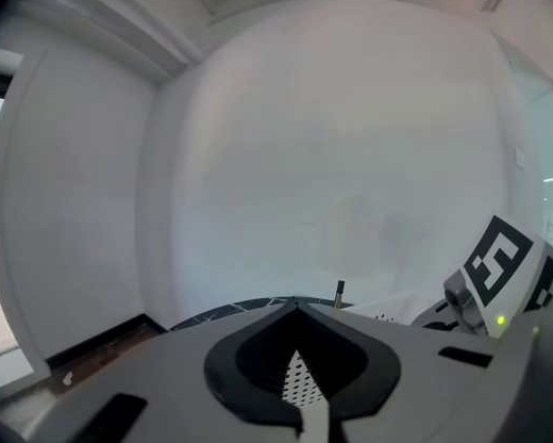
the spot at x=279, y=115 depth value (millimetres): 625
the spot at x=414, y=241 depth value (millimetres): 468
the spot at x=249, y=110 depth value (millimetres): 675
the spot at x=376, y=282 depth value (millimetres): 522
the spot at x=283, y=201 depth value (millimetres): 638
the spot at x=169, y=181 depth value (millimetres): 882
